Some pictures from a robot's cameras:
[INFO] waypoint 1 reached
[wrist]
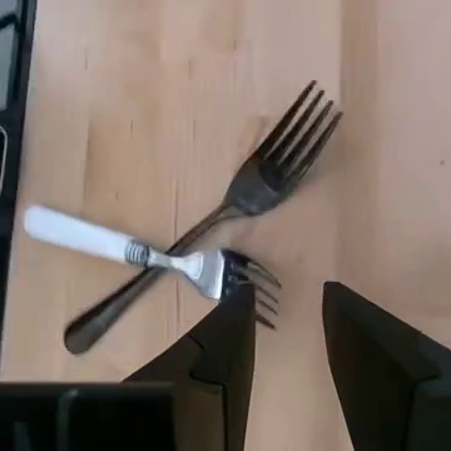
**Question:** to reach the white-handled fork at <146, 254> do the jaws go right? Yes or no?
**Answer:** No.

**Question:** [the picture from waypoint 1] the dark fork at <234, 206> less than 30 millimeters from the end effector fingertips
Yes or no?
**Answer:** No.

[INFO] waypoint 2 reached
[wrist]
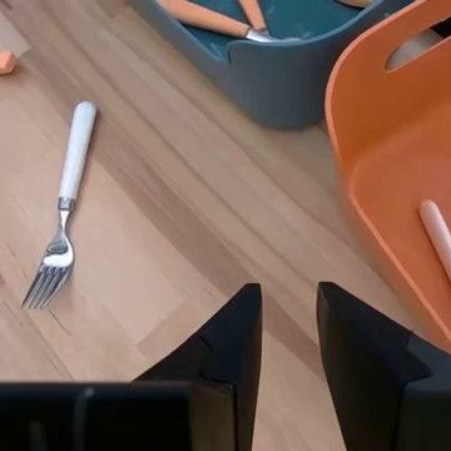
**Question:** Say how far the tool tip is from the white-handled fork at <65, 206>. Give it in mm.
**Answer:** 257

